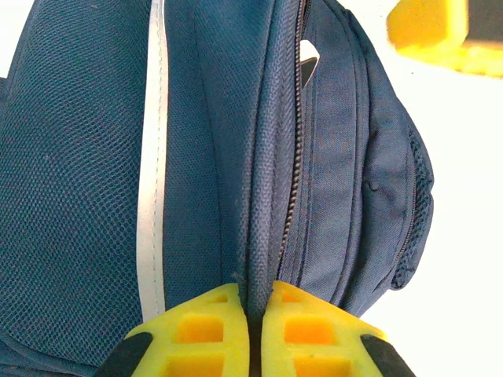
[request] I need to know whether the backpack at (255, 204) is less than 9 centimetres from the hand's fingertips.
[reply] yes
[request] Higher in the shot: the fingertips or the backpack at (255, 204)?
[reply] the backpack at (255, 204)
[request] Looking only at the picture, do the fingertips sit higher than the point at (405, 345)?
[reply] yes
